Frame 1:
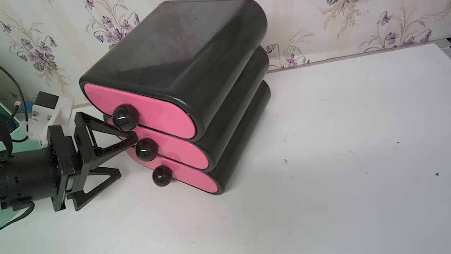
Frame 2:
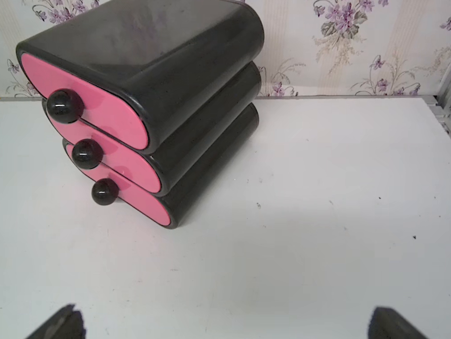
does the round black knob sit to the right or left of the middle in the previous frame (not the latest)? Left.
